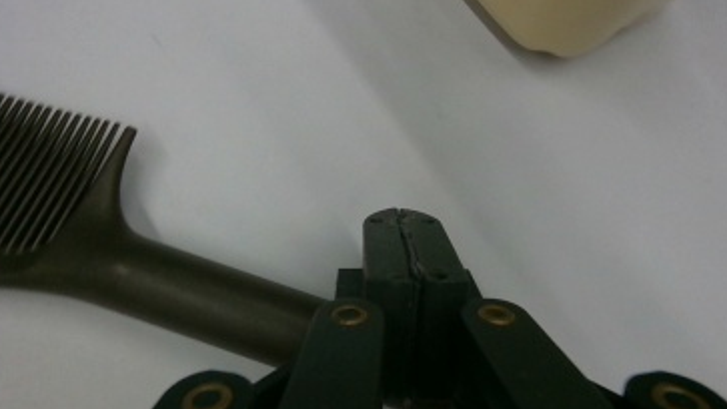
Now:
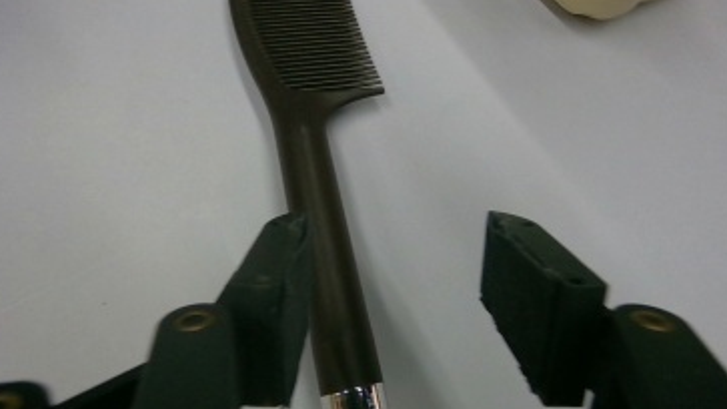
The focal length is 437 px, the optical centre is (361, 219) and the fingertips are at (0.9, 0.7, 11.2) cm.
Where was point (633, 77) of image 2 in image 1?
[604, 132]
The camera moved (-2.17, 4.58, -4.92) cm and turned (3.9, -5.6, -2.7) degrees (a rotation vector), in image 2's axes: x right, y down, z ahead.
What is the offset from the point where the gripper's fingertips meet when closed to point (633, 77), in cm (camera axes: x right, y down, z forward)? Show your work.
Same point in image 1: (604, 132)
Lens distortion: small
With the camera's turn undone = (604, 132) rotated by (-3.9, 5.6, 2.7) degrees = (664, 171)
Shift in y = 171 - 77 = 94 px
Pixels from centre = 171 - 219 = -48 px
Depth = (focal length * move down - pixels from centre * move ahead) / shift = (437 * 4.58 - (-48) * (-4.92)) / 94 = (2001.46 - 236.16) / 94 = 1765.3 / 94 = 18.8 cm
Right of the camera ≈ 11.9 cm
Down from the camera ≈ -6.2 cm
Offset = (right, down, depth) - fingertips = (11.9, -6.2, 18.8) - (0.9, 0.7, 11.2) = (11.0, -6.9, 7.6) cm
Between the fingers? no
